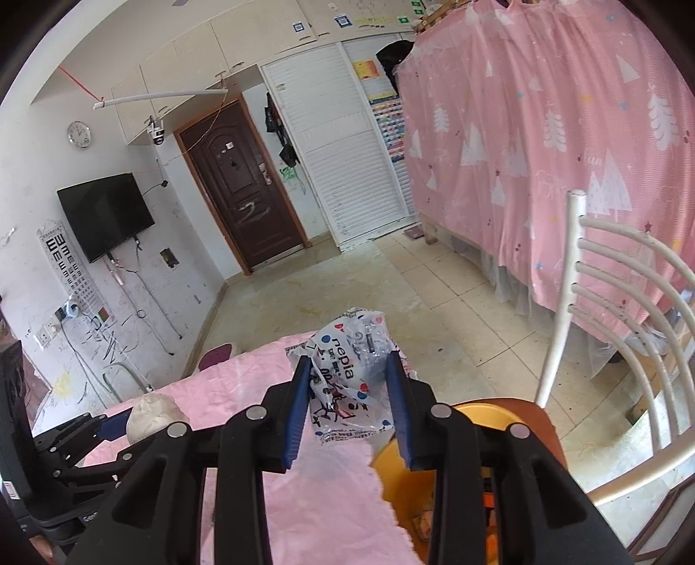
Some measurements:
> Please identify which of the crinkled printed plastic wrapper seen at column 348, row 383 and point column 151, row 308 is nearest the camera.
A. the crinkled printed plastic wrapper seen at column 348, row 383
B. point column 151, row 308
A
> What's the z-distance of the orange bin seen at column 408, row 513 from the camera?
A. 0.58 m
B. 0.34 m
B
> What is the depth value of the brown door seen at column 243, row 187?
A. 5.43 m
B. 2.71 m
B
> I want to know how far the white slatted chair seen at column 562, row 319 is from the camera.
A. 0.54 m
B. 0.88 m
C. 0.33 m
C
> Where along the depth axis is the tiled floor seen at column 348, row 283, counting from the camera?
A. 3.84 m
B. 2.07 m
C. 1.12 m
B
